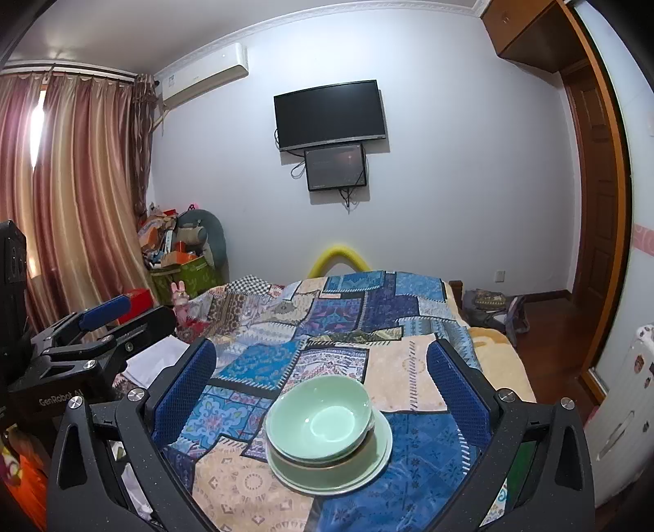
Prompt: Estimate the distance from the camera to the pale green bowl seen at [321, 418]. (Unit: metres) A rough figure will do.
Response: The pale green bowl seen at [321, 418] sits about 0.3 m away.

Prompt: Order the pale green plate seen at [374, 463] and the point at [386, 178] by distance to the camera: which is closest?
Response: The pale green plate seen at [374, 463], I think.

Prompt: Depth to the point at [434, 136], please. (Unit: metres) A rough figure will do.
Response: It's about 1.4 m away.

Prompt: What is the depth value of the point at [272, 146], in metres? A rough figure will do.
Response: About 1.7 m.

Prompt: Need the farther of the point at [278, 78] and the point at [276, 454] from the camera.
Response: The point at [278, 78], by depth.

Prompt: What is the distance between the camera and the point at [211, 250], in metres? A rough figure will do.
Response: Depth: 1.8 m.

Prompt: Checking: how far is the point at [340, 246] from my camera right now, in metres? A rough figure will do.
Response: The point at [340, 246] sits about 1.8 m away.

